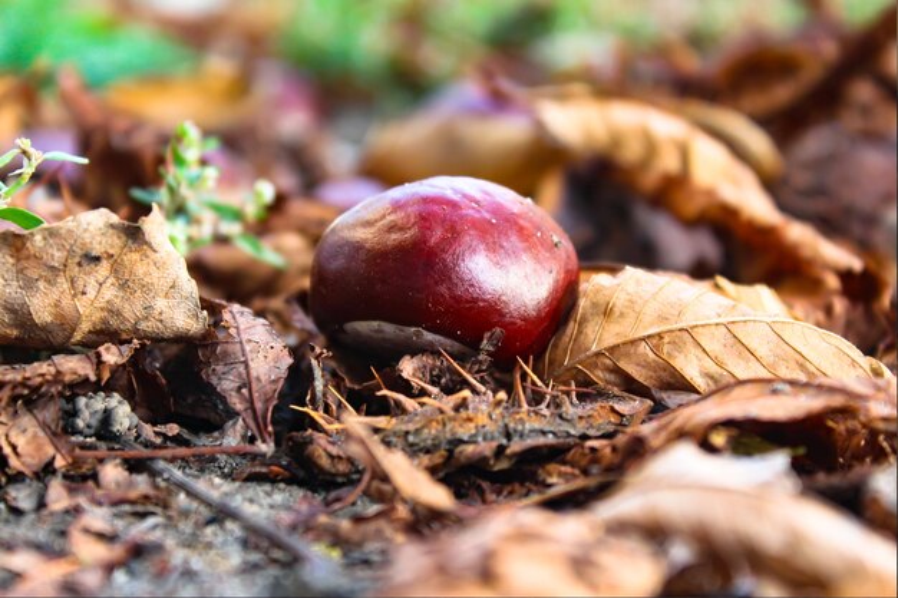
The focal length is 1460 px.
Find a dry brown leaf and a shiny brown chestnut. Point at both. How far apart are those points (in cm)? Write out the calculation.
Dry brown leaf: pixel (687, 340), depth ≈ 17.0 cm
Shiny brown chestnut: pixel (442, 271), depth ≈ 16.8 cm
Offset in the image plane ≈ 3.0 cm
Depth offset = 17.0 - 16.8 = 0.2 cm
Distance = sqrt(offset in the image plane^2 + depth offset^2) = sqrt(3.0^2 + 0.2^2) = 3.0 cm
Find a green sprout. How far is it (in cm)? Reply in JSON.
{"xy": [204, 202], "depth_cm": 20.8}
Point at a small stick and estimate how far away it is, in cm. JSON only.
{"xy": [250, 522], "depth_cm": 13.9}
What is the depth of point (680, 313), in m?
0.172
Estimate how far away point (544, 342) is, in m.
0.176
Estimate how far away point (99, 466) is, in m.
0.150
